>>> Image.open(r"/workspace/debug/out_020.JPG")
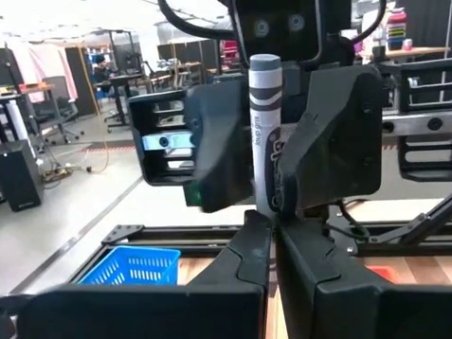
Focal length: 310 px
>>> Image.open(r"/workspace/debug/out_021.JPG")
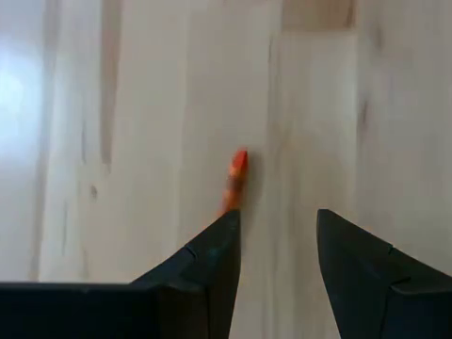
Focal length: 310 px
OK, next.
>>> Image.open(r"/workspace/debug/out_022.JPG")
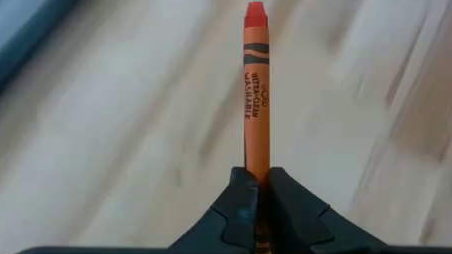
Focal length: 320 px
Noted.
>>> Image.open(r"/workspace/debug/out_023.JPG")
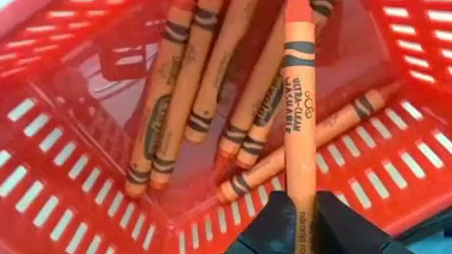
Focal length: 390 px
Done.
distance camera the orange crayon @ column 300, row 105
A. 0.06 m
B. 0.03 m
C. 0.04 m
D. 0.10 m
D.
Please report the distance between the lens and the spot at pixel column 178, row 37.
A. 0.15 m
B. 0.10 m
A.
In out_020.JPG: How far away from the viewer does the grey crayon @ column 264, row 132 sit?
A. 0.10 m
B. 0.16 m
A.
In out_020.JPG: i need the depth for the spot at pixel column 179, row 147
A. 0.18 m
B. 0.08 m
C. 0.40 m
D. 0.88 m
A.
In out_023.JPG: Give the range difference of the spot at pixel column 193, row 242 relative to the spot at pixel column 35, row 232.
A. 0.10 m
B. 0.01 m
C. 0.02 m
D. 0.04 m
D.
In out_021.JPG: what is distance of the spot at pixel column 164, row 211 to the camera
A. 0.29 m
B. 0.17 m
B.
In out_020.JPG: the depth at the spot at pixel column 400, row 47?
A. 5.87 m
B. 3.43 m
B.
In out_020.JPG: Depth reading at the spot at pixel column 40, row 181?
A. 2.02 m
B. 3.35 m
B.
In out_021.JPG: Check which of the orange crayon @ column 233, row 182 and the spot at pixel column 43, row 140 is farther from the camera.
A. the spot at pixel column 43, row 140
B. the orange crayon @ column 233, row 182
A.
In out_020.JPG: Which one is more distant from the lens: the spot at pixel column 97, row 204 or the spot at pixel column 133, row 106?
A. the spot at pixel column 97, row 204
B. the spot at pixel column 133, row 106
A.
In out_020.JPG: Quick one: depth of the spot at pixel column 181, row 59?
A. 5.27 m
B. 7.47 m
A.
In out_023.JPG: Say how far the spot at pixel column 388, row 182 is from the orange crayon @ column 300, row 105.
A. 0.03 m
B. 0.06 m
B.
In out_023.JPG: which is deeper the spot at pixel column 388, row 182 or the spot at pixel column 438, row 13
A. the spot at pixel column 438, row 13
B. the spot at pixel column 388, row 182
B.
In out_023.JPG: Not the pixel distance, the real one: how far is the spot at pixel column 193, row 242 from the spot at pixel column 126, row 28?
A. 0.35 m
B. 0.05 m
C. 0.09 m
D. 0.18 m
C.
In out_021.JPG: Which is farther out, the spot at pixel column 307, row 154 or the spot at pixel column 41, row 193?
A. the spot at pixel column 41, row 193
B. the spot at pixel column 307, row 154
A.
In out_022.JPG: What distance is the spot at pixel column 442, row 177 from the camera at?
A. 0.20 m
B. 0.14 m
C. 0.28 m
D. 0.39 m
A.
